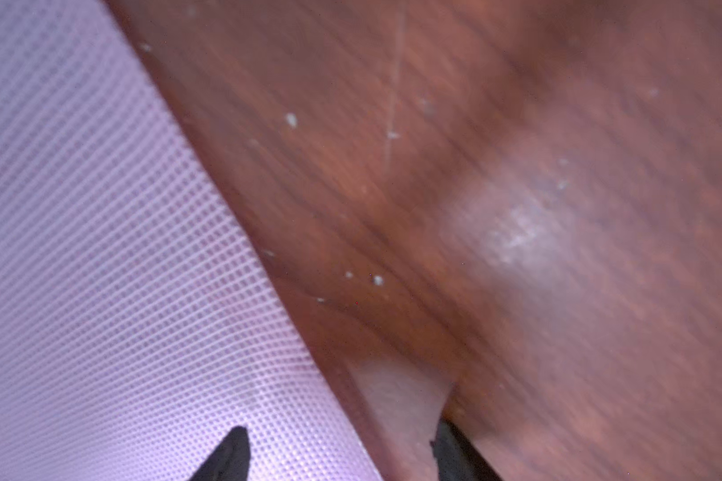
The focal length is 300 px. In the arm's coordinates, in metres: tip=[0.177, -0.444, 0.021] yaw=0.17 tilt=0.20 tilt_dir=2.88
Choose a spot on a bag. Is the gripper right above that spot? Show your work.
Bag: pixel (87, 267)
Where the gripper would land: (350, 418)
Offset right in the picture ≈ -0.080 m
Offset up in the picture ≈ 0.047 m
Picture right, in the arm's axes = (cos(yaw), sin(yaw)) = (cos(0.17), sin(0.17)) = (0.986, 0.169)
Picture up, in the arm's axes = (-sin(yaw), cos(yaw)) = (-0.169, 0.986)
Move = offset right · picture right + offset up · picture up = -0.080 · (0.986, 0.169) + 0.047 · (-0.169, 0.986) = (-0.087, 0.033) m
Goal = tip + move = (0.177, -0.444) + (-0.087, 0.033) = (0.090, -0.411) m
Distance to move = √((-0.087)² + 0.033²) = 0.093 m
Lined up (within 0.02 m)? 0.093 ≥ 0.02, so no
